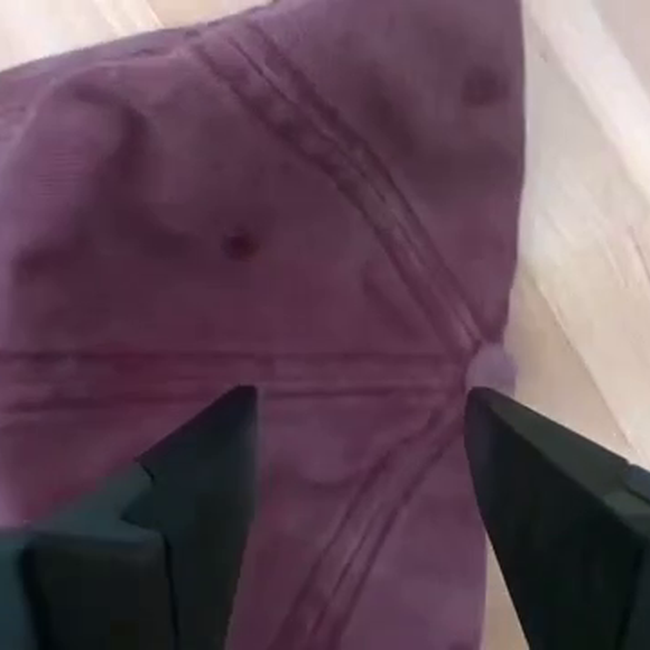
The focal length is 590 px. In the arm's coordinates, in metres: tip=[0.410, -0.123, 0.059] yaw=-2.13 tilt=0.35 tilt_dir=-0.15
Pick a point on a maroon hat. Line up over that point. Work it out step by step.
Maroon hat: pixel (190, 213)
Going straight down, the gripper lands at: (374, 383)
Gap right in the image ≈ -0.045 m
Gap up in the image ≈ 0.044 m
Image right, in the arm's axes = (cos(yaw), sin(yaw)) = (cos(-2.13), sin(-2.13)) = (-0.531, -0.848)
Image up, in the arm's axes = (-sin(yaw), cos(yaw)) = (0.848, -0.531)
Move = gap right × image right + gap up × image up = -0.045 × (-0.531, -0.848) + 0.044 × (0.848, -0.531) = (0.061, 0.015) m
New position = tip + move = (0.410, -0.123) + (0.061, 0.015) = (0.471, -0.108) m
Distance to move = √(0.061² + 0.015²) = 0.063 m
Already lined up (within 0.02 m)? 0.063 ≥ 0.02, so no
